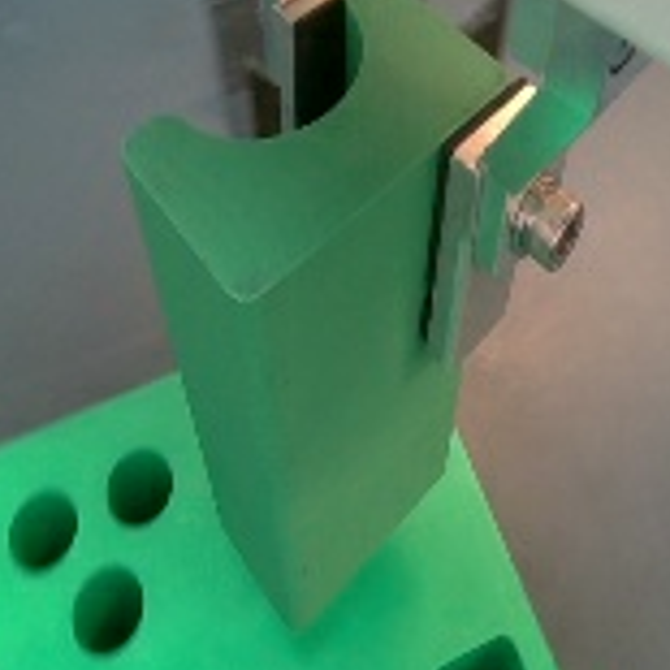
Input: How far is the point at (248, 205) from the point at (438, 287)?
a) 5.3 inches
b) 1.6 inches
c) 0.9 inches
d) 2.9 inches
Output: b)
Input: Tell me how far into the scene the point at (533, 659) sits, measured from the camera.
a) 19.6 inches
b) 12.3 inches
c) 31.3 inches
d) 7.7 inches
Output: d)
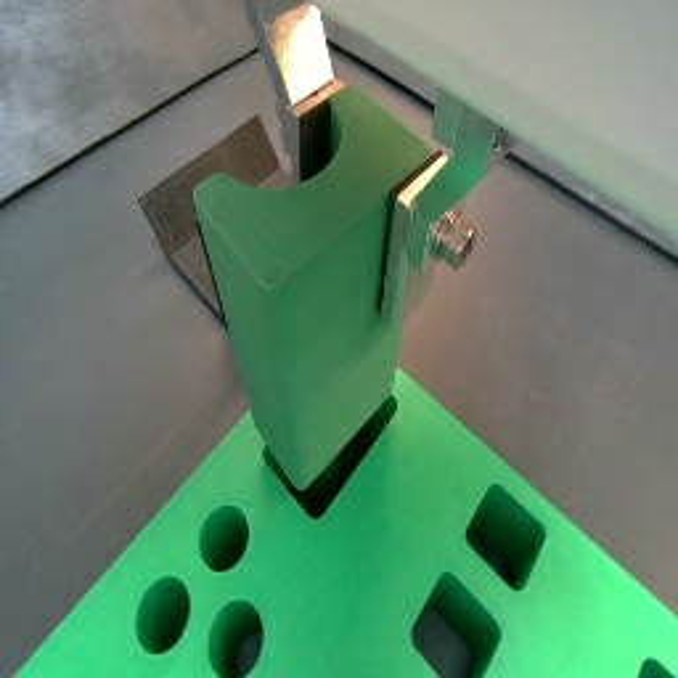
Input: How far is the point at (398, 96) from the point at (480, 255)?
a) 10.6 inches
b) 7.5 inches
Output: b)
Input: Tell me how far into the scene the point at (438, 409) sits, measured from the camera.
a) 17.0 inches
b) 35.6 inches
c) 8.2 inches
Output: c)
